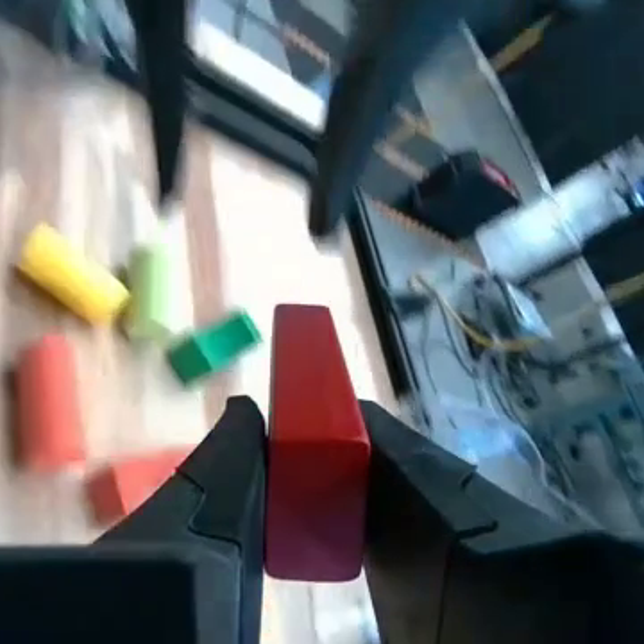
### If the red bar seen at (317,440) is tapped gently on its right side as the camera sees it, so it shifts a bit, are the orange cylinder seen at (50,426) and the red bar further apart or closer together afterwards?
Closer together

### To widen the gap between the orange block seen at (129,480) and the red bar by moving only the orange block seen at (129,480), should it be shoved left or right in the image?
Left

